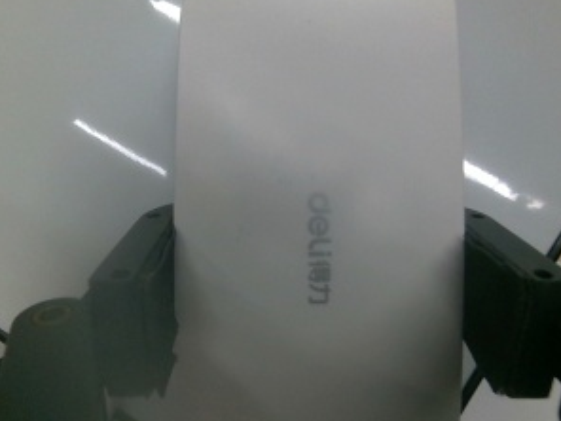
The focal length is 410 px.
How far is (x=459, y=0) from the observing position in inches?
3.93

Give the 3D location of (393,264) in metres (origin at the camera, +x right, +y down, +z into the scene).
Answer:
(0.023, 0.011, 0.085)

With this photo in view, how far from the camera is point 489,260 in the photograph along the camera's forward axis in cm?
7.8

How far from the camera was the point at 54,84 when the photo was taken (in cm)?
11.7

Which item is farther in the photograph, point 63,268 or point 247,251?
point 63,268

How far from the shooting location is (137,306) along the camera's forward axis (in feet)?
0.226

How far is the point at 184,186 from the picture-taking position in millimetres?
86

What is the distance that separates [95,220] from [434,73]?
9.5cm

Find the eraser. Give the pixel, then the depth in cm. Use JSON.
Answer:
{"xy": [317, 198], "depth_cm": 8.5}

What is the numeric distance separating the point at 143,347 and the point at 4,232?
0.075m

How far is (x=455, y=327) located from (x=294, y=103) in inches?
2.27

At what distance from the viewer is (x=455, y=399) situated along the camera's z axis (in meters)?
0.086

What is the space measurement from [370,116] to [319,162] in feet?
0.049

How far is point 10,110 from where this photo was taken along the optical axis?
118mm

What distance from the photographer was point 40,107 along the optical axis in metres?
0.117

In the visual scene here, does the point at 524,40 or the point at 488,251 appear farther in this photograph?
the point at 524,40

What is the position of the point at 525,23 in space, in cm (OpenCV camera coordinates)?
(6.6, -5.0, 11.0)
